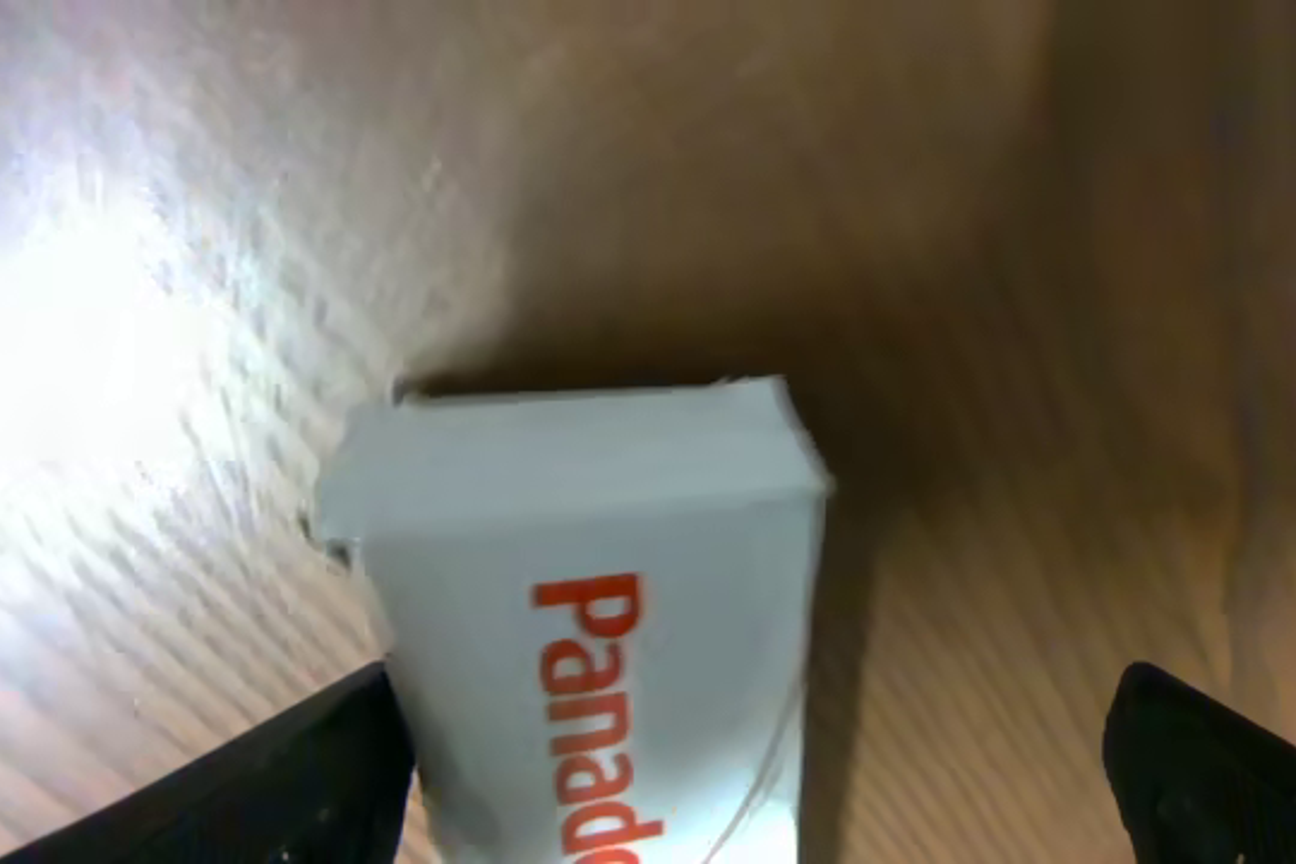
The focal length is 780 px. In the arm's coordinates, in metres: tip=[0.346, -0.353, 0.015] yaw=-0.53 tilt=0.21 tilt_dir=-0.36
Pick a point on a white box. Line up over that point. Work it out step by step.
White box: at (582, 553)
Where the gripper would land: (748, 708)
Gap right in the image ≈ -0.018 m
Gap up in the image ≈ 0.028 m
Image right, in the arm's axes = (cos(yaw), sin(yaw)) = (cos(-0.53), sin(-0.53)) = (0.863, -0.506)
Image up, in the arm's axes = (-sin(yaw), cos(yaw)) = (0.506, 0.863)
Move = gap right * image right + gap up * image up = -0.018 * (0.863, -0.506) + 0.028 * (0.506, 0.863) = (-0.001, 0.033) m
Goal = tip + move = (0.346, -0.353) + (-0.001, 0.033) = (0.345, -0.320) m
Distance to move = sqrt((-0.001)^2 + 0.033^2) = 0.033 m
Lined up already (within 0.02 m)? 0.033 >= 0.02, so no
